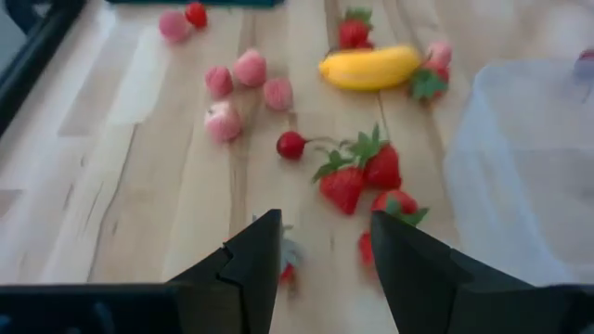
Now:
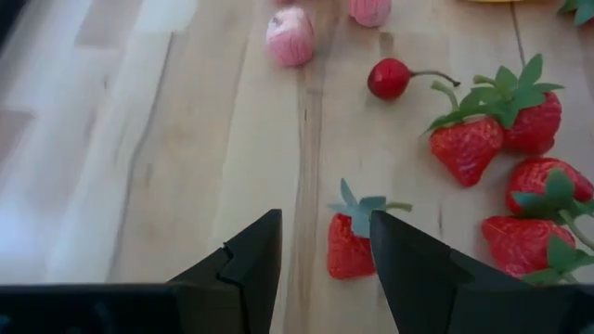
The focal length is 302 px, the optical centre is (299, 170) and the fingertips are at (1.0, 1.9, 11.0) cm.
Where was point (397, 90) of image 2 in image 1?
[298, 152]
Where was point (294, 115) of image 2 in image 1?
[227, 176]
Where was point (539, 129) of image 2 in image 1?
[384, 171]
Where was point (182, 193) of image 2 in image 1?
[141, 239]
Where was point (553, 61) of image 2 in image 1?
[405, 126]
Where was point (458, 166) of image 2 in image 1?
[337, 200]
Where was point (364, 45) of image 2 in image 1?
[277, 123]
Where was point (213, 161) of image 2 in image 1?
[167, 214]
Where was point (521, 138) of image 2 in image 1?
[374, 178]
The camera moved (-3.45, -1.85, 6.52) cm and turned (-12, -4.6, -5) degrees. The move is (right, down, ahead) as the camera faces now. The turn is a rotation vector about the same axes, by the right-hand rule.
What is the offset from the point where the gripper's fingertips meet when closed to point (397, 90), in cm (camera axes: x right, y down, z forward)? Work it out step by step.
Same point in image 1: (298, 152)
Lens distortion: small
Without the rotation = (298, 152) rotated by (12, 4.6, 5) degrees = (327, 88)
Shift in x = 327 - 397 = -70 px
Pixels from centre = 327 - 299 = 28 px
Depth = (focal length · move right - pixels from centre · move ahead) / shift = (302 · (-3.45) - 28 · 6.52) / (-70) = (-1041.9 - 182.56) / (-70) = -1224.46 / (-70) = 17.5 cm
Right of the camera = (x - centre x) · depth / focal length = (397 - 299) · 17.5 / 302 = 5.7 cm
Down from the camera = (y - centre y) · depth / focal length = (90 - 170) · 17.5 / 302 = -4.6 cm
Offset = (right, down, depth) - fingertips = (5.7, -4.6, 17.5) - (1.0, 1.9, 11.0) = (4.7, -6.5, 6.5) cm
Is that point where the fingertips would close? no
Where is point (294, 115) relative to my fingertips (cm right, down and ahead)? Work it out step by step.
Same point in image 1: (227, 176)
Lens distortion: small
Without the rotation = (227, 176) rotated by (12, 4.6, 5) degrees = (254, 107)
Shift in x = 254 - 294 = -40 px
Pixels from centre = 254 - 299 = -45 px
Depth = (focal length · move right - pixels from centre · move ahead) / shift = (302 · (-3.45) - (-45) · 6.52) / (-40) = (-1041.9 - (-293.4)) / (-40) = -748.5 / (-40) = 18.7 cm
Right of the camera = (x - centre x) · depth / focal length = (294 - 299) · 18.7 / 302 = -0.3 cm
Down from the camera = (y - centre y) · depth / focal length = (115 - 170) · 18.7 / 302 = -3.4 cm
Offset = (right, down, depth) - fingertips = (-0.3, -3.4, 18.7) - (1.0, 1.9, 11.0) = (-1.3, -5.3, 7.7) cm
Is that point where the fingertips would close? no
